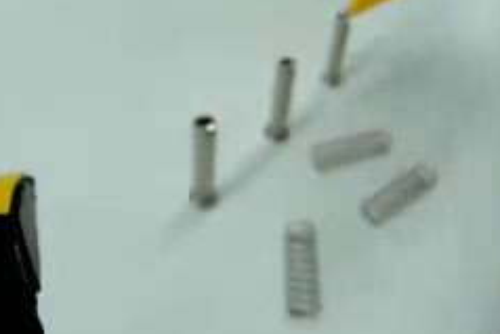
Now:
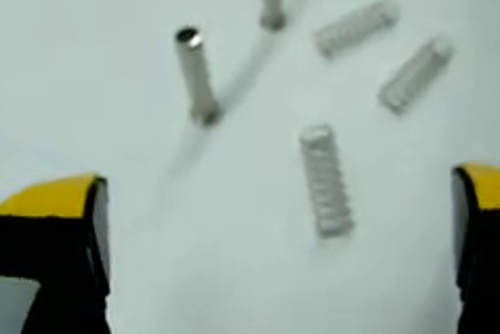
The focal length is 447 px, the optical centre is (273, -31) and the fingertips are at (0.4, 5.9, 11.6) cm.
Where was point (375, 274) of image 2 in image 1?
out of view
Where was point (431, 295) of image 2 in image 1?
out of view
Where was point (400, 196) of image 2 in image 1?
[366, 293]
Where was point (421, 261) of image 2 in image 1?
out of view
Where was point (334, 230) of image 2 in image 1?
[303, 312]
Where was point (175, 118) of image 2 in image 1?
[176, 194]
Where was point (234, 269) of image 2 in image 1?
[207, 328]
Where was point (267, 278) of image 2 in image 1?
out of view
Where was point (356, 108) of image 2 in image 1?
[339, 214]
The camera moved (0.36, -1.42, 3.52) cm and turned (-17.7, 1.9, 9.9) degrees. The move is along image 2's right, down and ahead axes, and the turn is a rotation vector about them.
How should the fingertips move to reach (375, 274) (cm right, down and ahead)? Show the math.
Match in image 1: out of view, so can't triangulate
Depth ≈ 14.8 cm
Right of the camera ≈ 4.1 cm
Down from the camera ≈ 12.5 cm
From the fingertips = (right, down, depth) − fingertips = (4.1, 12.5, 14.8) − (0.4, 5.9, 11.6) = (3.7, 6.6, 3.2) cm
If I closed now, would that point be between the fingertips? no
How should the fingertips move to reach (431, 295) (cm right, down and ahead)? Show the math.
Match in image 1: out of view, so can't triangulate
Depth ≈ 13.7 cm
Right of the camera ≈ 6.4 cm
Down from the camera ≈ 13.2 cm
From the fingertips = (right, down, depth) − fingertips = (6.4, 13.2, 13.7) − (0.4, 5.9, 11.6) = (6.0, 7.3, 2.1) cm
If I closed now, would that point be between the fingertips? no
